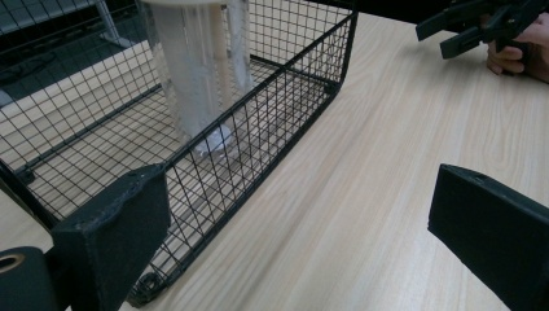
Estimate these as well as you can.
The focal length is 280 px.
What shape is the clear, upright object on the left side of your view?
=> A tall cylinder
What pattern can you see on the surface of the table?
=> Light wood grain
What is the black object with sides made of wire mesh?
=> It is a wire basket.
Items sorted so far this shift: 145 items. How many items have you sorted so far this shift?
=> I have sorted 145 items so far this shift.
Depth-wise, the surface at <257, 228> or the container near <194, 71>: which comes first? Format: JSON
=> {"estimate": "container near <194, 71>"}
